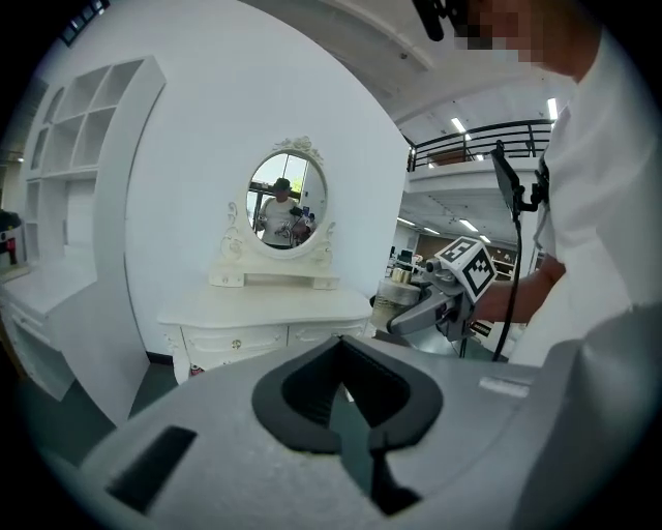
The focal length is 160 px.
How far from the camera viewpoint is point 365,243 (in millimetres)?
1268

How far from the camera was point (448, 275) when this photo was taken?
0.205m

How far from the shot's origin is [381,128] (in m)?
1.058

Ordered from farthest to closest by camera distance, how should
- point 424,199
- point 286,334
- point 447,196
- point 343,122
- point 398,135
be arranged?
point 424,199, point 447,196, point 398,135, point 343,122, point 286,334

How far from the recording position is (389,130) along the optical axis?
109.9 cm

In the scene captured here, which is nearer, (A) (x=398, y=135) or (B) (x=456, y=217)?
(A) (x=398, y=135)

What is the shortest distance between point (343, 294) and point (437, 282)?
82.1cm

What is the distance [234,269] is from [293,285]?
0.377 metres

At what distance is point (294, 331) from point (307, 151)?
1.031 meters

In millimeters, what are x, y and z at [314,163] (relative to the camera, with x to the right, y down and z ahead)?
(-122, -661, 912)

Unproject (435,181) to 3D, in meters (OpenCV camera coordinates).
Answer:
(2.183, -1.765, 2.759)

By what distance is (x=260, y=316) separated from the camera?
0.591 m

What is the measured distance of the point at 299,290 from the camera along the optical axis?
0.938 metres

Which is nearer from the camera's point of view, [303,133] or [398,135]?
[303,133]

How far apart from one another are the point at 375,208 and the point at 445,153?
3336 millimetres

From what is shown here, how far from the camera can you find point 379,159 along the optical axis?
112.8 cm

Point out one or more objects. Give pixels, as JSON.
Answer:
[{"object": "oval mirror", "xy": [287, 199]}]

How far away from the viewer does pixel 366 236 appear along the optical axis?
125.6 centimetres
